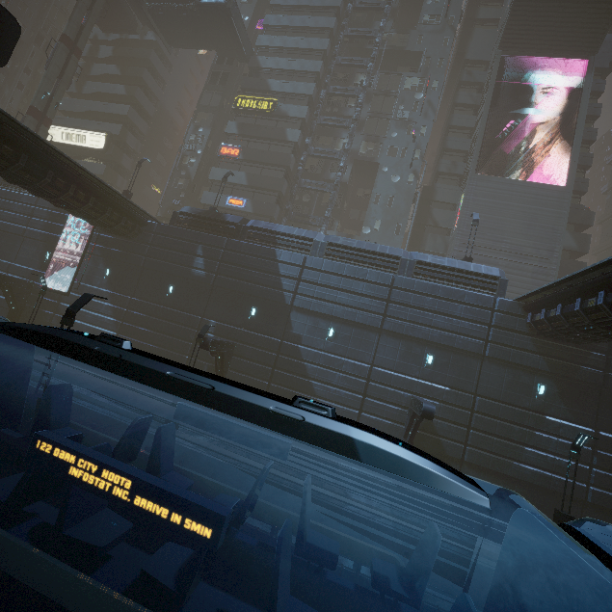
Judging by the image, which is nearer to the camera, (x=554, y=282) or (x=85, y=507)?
(x=85, y=507)

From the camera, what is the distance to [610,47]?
34.2 meters

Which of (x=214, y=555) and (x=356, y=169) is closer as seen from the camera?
(x=214, y=555)

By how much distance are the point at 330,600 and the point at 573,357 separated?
20.0 metres

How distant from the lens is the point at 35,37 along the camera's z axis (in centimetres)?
5183

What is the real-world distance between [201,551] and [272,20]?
50873 millimetres

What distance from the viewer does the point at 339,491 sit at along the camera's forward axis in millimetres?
14333

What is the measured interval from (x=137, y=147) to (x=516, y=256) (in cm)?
5012

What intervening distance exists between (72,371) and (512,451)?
1090 inches

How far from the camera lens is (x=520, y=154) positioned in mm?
49790

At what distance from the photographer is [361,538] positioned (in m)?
8.75

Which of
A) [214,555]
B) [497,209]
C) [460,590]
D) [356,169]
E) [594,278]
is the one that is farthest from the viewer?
[356,169]

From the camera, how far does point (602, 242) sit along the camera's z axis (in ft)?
176

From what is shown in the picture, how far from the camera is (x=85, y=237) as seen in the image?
80.5ft

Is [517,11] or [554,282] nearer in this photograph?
[554,282]

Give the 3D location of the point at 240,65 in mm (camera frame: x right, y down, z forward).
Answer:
(-8625, -31709, 40483)

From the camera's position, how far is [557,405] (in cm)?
1705

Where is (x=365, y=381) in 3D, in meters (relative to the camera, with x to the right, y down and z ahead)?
(3.65, 4.59, 18.88)

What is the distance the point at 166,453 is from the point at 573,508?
2150 cm

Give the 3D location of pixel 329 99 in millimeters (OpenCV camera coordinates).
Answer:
(2829, -25284, 37734)

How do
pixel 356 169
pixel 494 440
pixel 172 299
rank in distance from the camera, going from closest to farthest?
pixel 494 440, pixel 172 299, pixel 356 169

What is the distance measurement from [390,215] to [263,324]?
20.8m

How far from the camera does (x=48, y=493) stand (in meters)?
3.33
